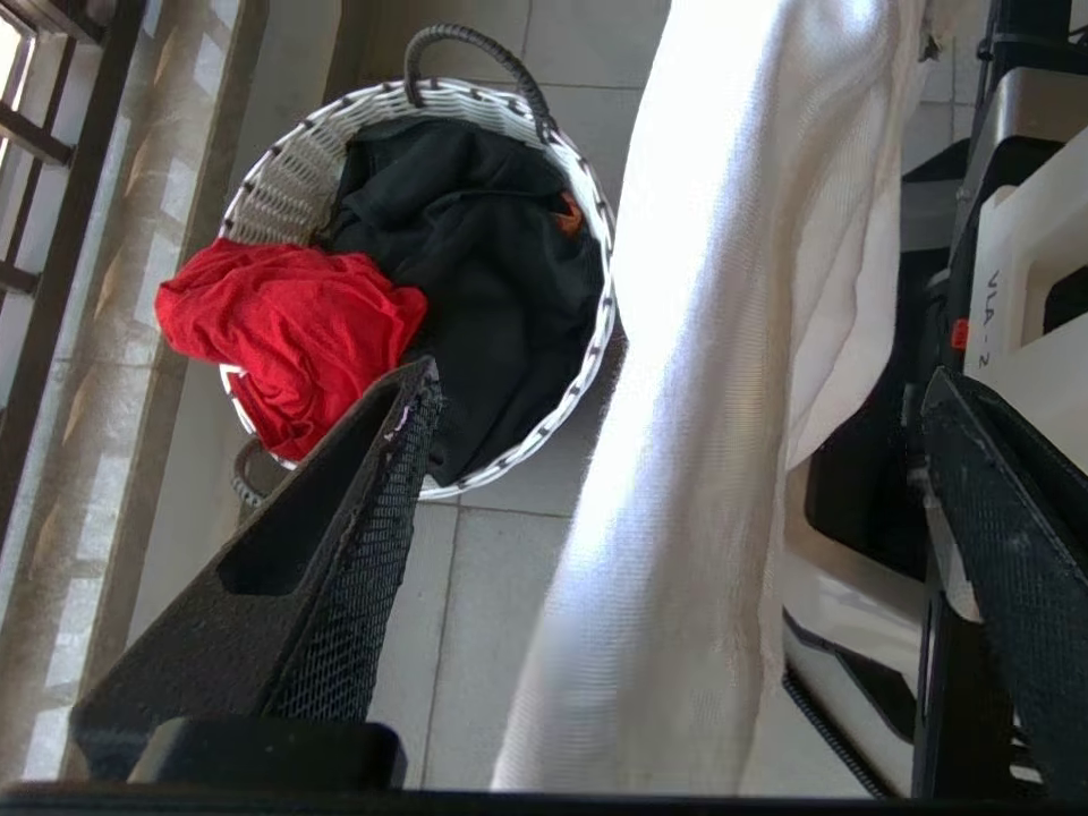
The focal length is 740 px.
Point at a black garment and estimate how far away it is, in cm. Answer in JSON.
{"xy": [448, 202], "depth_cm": 68.2}
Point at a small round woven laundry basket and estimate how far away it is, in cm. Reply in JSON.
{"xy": [277, 213], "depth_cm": 72.0}
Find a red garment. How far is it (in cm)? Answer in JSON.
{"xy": [286, 309], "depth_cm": 61.9}
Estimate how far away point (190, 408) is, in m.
0.771
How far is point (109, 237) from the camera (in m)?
0.759
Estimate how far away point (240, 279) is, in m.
0.627
